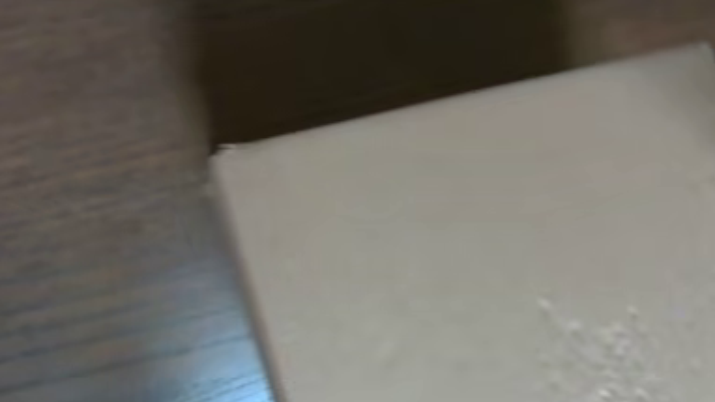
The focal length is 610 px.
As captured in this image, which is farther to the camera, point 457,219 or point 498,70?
point 498,70

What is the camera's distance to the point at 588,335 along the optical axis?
0.223 m

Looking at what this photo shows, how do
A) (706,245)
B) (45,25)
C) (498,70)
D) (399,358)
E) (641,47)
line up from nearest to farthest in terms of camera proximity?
1. (399,358)
2. (706,245)
3. (45,25)
4. (498,70)
5. (641,47)

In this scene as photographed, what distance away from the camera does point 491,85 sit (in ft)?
1.036

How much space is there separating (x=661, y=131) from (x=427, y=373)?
0.129 meters

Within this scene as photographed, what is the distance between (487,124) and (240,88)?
127 millimetres

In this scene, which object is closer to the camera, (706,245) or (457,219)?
(457,219)

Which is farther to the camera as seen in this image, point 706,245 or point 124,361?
point 124,361

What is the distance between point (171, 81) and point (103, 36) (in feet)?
0.102

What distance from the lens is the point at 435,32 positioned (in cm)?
30.6

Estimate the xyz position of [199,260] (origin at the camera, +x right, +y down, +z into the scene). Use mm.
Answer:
(-72, 28, 287)

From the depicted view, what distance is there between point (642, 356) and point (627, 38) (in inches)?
7.52

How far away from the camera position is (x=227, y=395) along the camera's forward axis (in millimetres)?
295

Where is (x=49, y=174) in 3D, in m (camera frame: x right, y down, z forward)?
(-0.128, -0.010, 0.269)

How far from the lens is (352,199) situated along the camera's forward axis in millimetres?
197

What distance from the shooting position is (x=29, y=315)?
27.1 cm

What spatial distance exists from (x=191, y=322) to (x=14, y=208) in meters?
0.087

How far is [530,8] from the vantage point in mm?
318

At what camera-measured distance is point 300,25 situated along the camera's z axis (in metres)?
0.290

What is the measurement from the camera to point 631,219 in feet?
0.738

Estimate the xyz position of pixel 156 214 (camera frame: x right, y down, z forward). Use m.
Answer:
(-0.088, 0.006, 0.281)

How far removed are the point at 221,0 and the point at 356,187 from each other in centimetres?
13.2

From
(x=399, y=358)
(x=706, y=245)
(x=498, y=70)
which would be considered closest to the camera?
(x=399, y=358)
